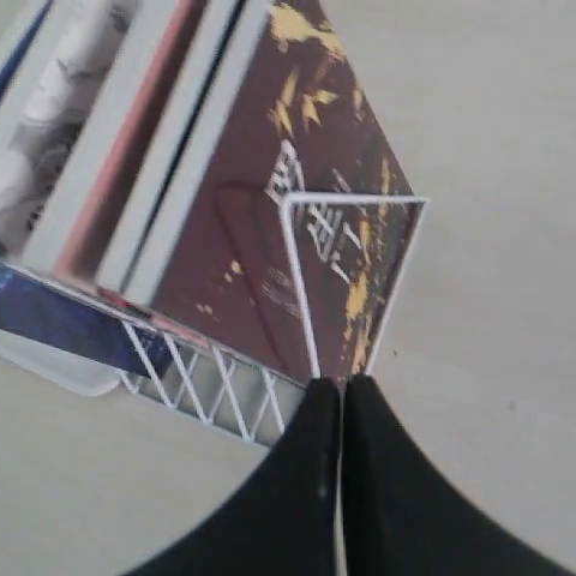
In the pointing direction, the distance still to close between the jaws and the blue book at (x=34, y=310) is 153 millimeters.
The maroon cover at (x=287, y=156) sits 147 millimeters from the gripper's fingertips.
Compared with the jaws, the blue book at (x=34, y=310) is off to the left.
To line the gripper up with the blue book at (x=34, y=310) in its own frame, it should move 142 millimeters to the left and 46 millimeters down.
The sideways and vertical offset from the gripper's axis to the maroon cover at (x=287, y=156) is 21 millimeters to the left and 28 millimeters up.
